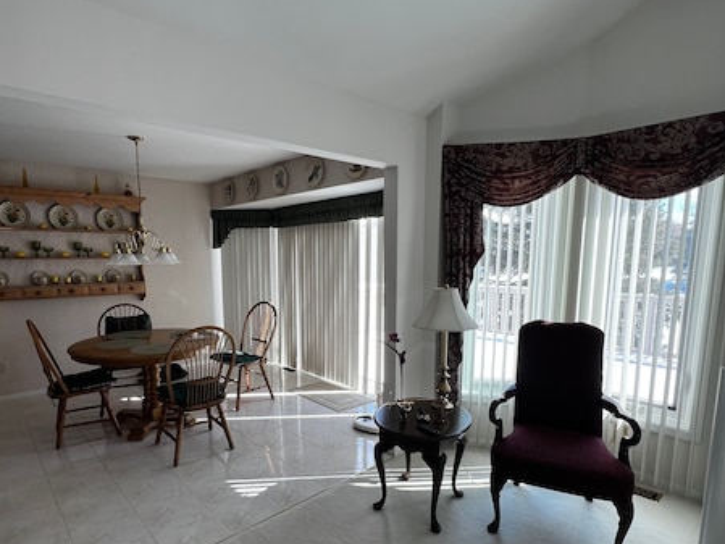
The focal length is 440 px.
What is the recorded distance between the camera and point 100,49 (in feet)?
5.89

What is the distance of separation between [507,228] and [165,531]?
9.79 ft

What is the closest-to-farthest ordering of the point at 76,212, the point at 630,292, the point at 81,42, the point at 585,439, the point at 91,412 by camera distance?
the point at 81,42
the point at 585,439
the point at 630,292
the point at 91,412
the point at 76,212

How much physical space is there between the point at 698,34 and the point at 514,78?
957mm

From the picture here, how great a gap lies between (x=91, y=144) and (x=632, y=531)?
15.5 ft

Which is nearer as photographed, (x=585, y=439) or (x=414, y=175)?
(x=585, y=439)

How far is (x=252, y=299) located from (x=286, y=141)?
376cm

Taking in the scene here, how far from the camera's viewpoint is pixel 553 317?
319 centimetres

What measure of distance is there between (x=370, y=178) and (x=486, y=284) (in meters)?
1.30

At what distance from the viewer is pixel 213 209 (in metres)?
5.74

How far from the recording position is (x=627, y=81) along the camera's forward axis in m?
2.94

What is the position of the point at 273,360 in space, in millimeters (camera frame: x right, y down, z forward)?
(-1282, 1274, 6010)

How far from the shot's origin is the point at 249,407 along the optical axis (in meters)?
4.17

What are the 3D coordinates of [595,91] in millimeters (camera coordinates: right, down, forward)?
(1447, -1122, 3064)

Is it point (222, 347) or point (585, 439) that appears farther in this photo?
point (222, 347)

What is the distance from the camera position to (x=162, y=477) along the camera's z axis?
2740mm

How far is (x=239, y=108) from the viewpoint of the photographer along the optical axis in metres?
2.30

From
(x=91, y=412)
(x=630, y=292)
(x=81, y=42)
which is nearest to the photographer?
(x=81, y=42)

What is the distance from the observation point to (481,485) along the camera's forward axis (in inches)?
111

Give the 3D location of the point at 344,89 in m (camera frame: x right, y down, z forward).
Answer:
(-0.13, -1.13, 2.88)

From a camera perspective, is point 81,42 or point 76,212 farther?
point 76,212

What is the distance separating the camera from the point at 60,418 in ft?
10.2

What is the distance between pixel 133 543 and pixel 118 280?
351 cm
